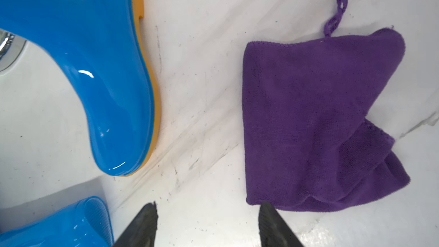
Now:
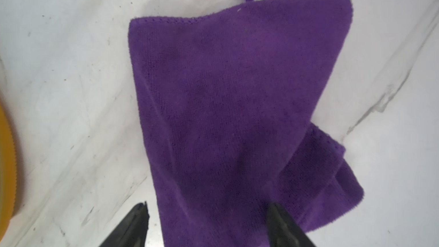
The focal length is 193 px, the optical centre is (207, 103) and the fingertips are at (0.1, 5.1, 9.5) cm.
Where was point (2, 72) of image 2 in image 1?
[159, 66]
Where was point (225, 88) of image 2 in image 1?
[310, 86]
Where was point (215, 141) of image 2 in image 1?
[299, 117]
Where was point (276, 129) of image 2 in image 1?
[343, 111]
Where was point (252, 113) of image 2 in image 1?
[328, 101]
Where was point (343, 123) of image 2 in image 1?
[396, 129]
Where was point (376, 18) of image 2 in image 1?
[429, 55]
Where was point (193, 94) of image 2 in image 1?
[287, 88]
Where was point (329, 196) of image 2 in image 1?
[379, 177]
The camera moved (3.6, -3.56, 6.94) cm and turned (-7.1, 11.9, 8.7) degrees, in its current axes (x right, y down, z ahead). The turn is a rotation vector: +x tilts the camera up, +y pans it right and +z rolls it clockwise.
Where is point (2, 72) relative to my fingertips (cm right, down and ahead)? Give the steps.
In image 1: (159, 66)
Lens distortion: small
Corrected for the turn = (159, 66) rotated by (7.1, -11.9, -8.7) degrees = (103, 48)
Shift in x = 103 - 2 = 101 px
Pixels from centre = 103 - 207 = -104 px
Depth = (focal length * move right - pixels from centre * move ahead) / shift = (193 * 3.6 - (-104) * 6.94) / 101 = (694.8 - (-721.76)) / 101 = 1416.56 / 101 = 14.0 cm
Right of the camera: about -14.9 cm
Down from the camera: about -2.1 cm
Offset = (right, down, depth) - fingertips = (-14.9, -2.1, 14.0) - (0.1, 5.1, 9.5) = (-15.0, -7.2, 4.5) cm
Between the fingers? no
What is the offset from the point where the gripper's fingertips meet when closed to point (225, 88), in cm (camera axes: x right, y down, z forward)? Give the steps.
In image 1: (310, 86)
Lens distortion: small
Corrected for the turn = (310, 86) rotated by (7.1, -11.9, -8.7) degrees = (260, 52)
Shift in y = 52 - 88 = -36 px
Pixels from centre = 52 - 103 = -51 px
Depth = (focal length * move down - pixels from centre * move ahead) / shift = (193 * (-3.56) - (-51) * 6.94) / (-36) = (-687.08 - (-353.94)) / (-36) = -333.14 / (-36) = 9.3 cm
Right of the camera = (x - centre x) * depth / focal length = (225 - 207) * 9.3 / 193 = 0.9 cm
Down from the camera = (y - centre y) * depth / focal length = (88 - 103) * 9.3 / 193 = -0.7 cm
Offset = (right, down, depth) - fingertips = (0.9, -0.7, 9.3) - (0.1, 5.1, 9.5) = (0.8, -5.8, -0.2) cm
Between the fingers? no
